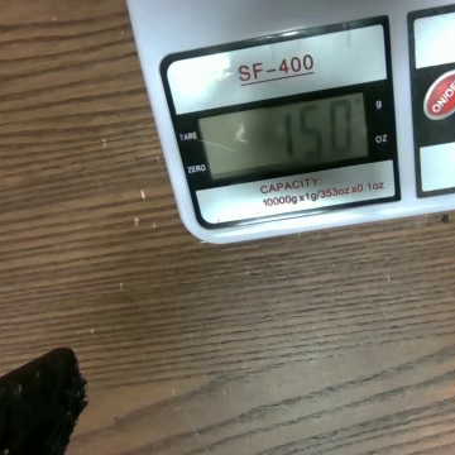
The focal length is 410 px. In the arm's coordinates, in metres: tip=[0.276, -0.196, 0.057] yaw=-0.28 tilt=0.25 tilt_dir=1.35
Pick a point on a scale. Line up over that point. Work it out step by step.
Scale: pixel (353, 111)
Where the gripper would land: (284, 279)
Error right in the image ~ 0.021 m
Error up in the image ~ 0.062 m
Image right, in the arm's axes = (cos(yaw), sin(yaw)) = (cos(-0.28), sin(-0.28)) = (0.961, -0.276)
Image up, in the arm's axes = (-sin(yaw), cos(yaw)) = (0.276, 0.961)
Move = error right * image right + error up * image up = 0.021 * (0.961, -0.276) + 0.062 * (0.276, 0.961) = (0.037, 0.054) m
New position = tip + move = (0.276, -0.196) + (0.037, 0.054) = (0.313, -0.142) m
Length of the move = sqrt(0.037**2 + 0.054**2) = 0.065 m
Lined up already (within 0.02 m)? 0.065 >= 0.02, so no
